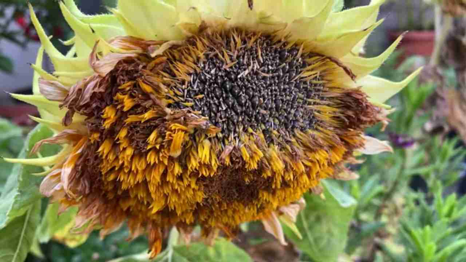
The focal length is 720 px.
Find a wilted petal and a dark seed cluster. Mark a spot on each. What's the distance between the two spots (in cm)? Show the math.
Wilted petal: at (71, 166), depth ≈ 38.7 cm
Dark seed cluster: at (254, 89), depth ≈ 37.7 cm
Offset in the image plane ≈ 10.6 cm
Depth offset = 38.7 − 37.7 = 1.0 cm
Total distance = √(offset in the image plane² + depth offset²) = √(10.6² + 1.0²) = 10.6 cm
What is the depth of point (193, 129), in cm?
36.9
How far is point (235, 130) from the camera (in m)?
0.376
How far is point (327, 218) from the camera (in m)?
0.513
